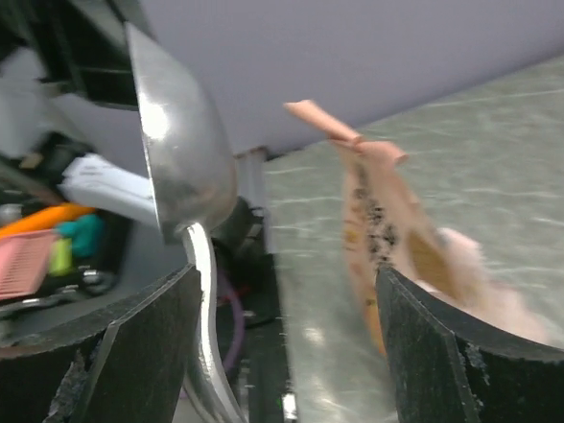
**To push the tan-orange bag at (388, 229) off the farther of the photo's left and right edges, which side of it do I poke, left or right?**
Right.

**On a round trip from its current spot to the scoop at (189, 155) and back, does the gripper's outbound leg head left in the camera view?**
Yes.

**For a person standing where the camera is and facing the same way, which hand, left or right, is nearer to the scoop at (189, 155)?**
Left.

